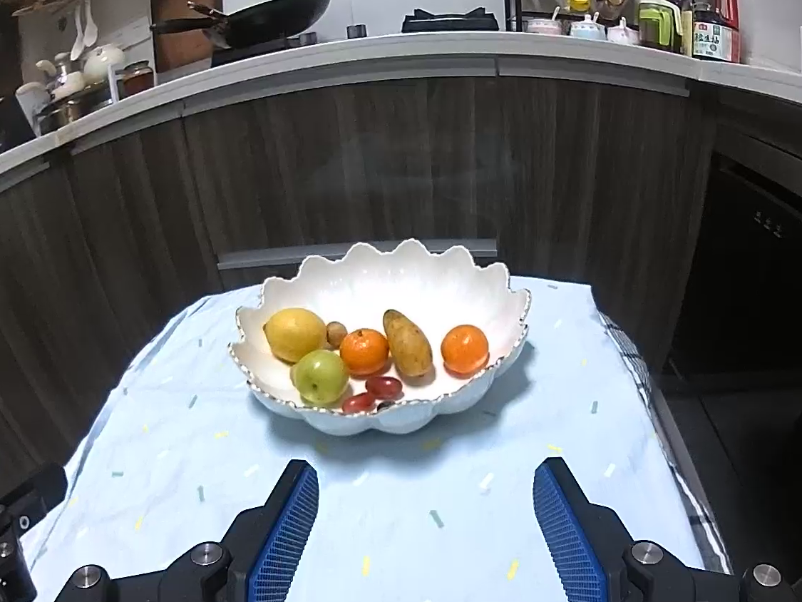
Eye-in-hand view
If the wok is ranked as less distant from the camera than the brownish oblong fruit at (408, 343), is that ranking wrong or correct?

wrong

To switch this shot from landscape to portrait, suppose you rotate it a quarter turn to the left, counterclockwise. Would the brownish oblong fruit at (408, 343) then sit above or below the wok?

above

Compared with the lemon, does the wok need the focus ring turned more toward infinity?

yes

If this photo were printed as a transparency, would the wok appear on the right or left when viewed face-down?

right

